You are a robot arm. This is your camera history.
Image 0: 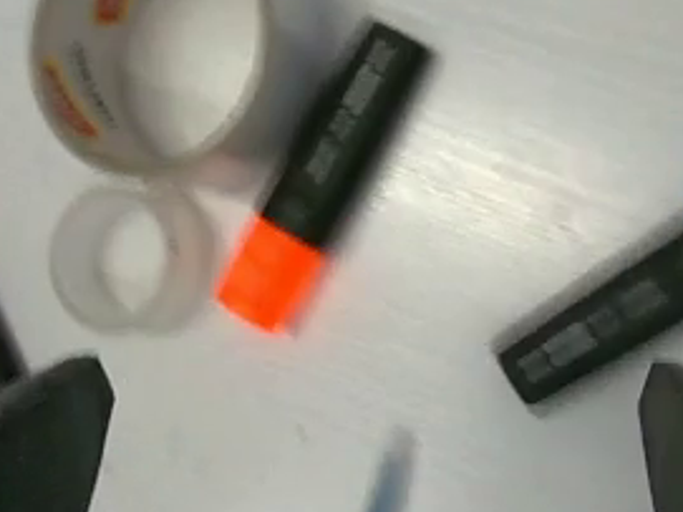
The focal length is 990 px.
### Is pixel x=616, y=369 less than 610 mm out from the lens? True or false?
true

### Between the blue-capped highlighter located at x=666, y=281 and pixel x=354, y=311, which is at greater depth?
The more distant is pixel x=354, y=311.

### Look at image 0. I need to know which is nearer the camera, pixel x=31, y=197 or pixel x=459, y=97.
It's pixel x=459, y=97.

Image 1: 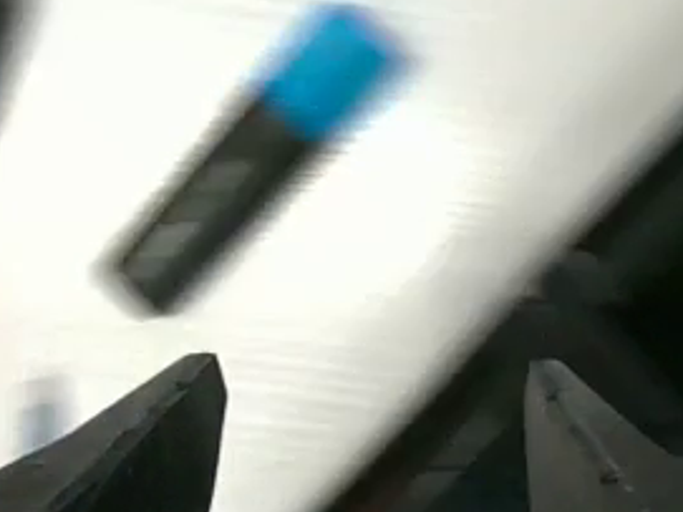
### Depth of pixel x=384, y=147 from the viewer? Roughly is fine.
288 mm, roughly.

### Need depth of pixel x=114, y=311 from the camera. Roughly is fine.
It's 309 mm away.

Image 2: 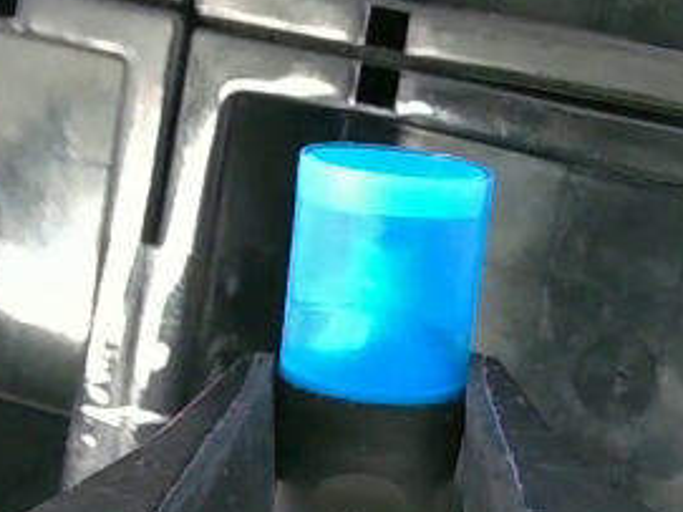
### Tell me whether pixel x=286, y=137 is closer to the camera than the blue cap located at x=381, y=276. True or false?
false

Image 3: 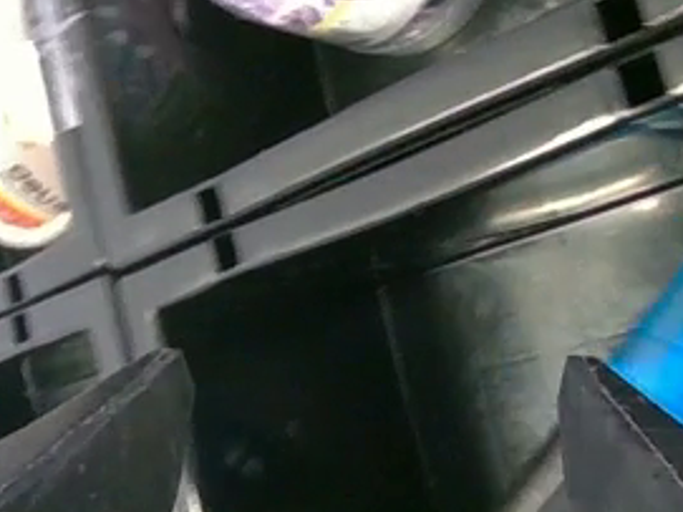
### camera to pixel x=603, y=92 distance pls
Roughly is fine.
Roughly 141 mm.

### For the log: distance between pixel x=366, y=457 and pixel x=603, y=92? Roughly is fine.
About 125 mm apart.

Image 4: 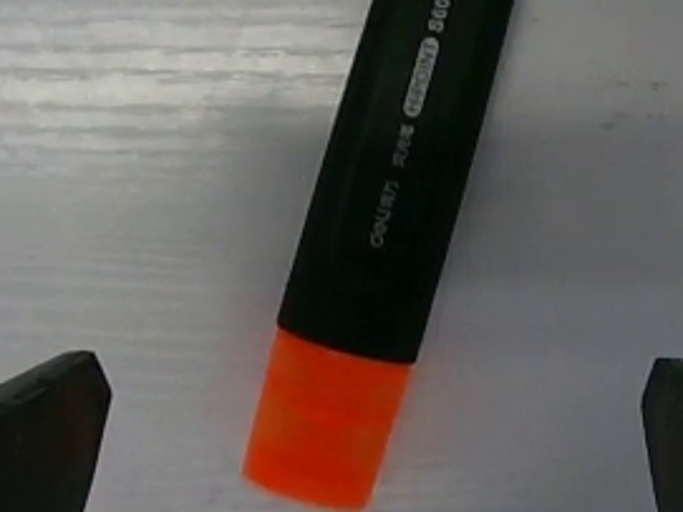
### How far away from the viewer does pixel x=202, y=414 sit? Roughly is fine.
That's 205 mm.

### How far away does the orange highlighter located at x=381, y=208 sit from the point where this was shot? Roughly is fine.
179 mm from the camera.

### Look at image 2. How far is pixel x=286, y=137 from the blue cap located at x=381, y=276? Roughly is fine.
Just about 68 mm.

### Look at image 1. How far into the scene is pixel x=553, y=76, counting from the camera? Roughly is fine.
Estimated at 277 mm.

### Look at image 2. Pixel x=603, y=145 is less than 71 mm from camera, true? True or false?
false

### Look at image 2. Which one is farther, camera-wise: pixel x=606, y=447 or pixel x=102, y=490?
Farther: pixel x=606, y=447

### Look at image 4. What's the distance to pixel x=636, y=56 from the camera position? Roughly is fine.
Roughly 182 mm.

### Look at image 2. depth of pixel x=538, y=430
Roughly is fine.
Close to 111 mm.

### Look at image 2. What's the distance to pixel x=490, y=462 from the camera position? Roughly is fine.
Roughly 104 mm.

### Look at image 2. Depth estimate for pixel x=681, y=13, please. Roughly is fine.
That's 222 mm.

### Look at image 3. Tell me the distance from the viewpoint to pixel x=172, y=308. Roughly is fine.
207 mm.

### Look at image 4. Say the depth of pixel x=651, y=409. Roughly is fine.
Around 144 mm.

